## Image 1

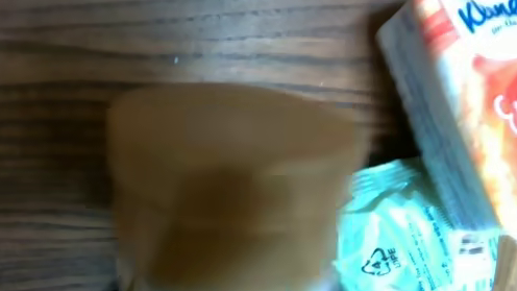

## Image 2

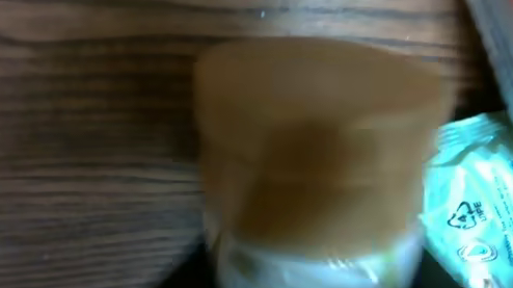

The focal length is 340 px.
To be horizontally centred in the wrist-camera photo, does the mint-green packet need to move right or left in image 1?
left
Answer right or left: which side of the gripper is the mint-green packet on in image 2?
right
